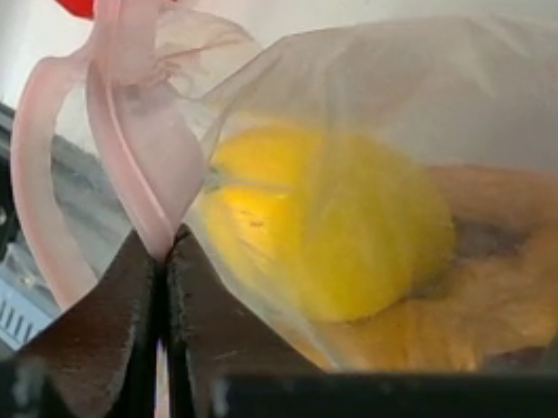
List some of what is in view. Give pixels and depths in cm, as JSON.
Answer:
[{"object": "pinkish zipper", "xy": [132, 138], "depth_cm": 15.1}]

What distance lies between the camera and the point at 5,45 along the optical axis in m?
0.62

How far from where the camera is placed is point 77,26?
1.889 feet

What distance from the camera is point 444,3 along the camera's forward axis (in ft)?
1.42

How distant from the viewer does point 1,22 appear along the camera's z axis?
62.6 cm

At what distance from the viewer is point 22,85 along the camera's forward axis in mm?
608

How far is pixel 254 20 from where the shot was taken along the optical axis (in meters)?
0.49

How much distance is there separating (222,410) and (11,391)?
0.44 inches

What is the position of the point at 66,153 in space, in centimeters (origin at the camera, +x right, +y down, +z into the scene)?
(-15.1, -4.0, 57.6)

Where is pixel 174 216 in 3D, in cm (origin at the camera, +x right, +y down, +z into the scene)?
(-1.8, 0.1, 13.9)

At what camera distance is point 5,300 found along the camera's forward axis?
591 millimetres

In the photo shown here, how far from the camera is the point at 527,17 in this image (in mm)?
407
